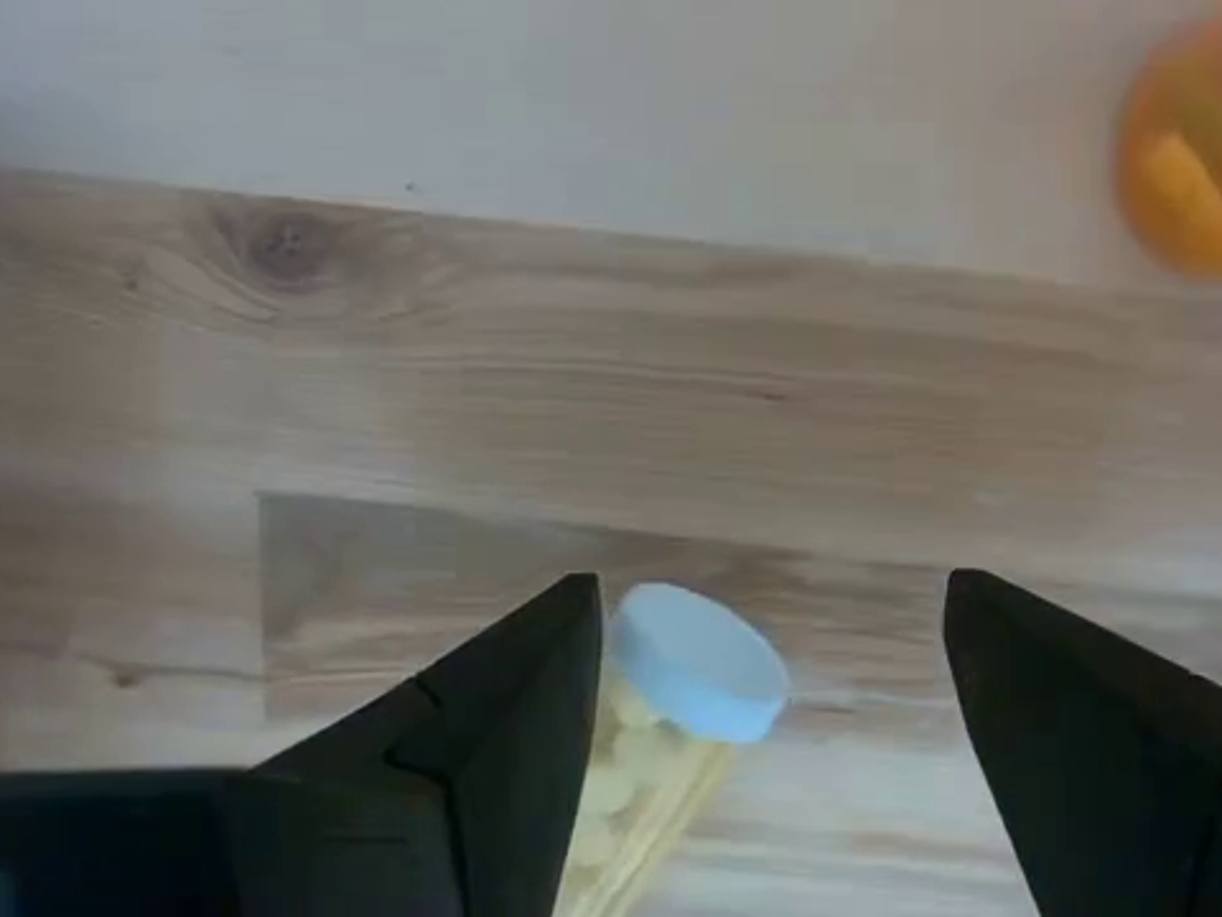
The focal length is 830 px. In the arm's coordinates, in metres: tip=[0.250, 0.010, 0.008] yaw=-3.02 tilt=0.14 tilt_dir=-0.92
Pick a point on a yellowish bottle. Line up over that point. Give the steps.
Yellowish bottle: at (653, 742)
Going straight down, the gripper lands at: (772, 564)
Gap right in the picture ~ -0.019 m
Gap up in the picture ~ -0.028 m
Picture right, in the arm's axes = (cos(yaw), sin(yaw)) = (cos(-3.02), sin(-3.02)) = (-0.993, -0.121)
Picture up, in the arm's axes = (-sin(yaw), cos(yaw)) = (0.121, -0.993)
Move = gap right * picture right + gap up * picture up = -0.019 * (-0.993, -0.121) + (-0.028) * (0.121, -0.993) = (0.015, 0.030) m
Goal = tip + move = (0.250, 0.010) + (0.015, 0.030) = (0.265, 0.040) m
Distance to move = sqrt(0.015**2 + 0.030**2) = 0.034 m
Lined up before moving (within 0.02 m)? 0.034 >= 0.02, so no
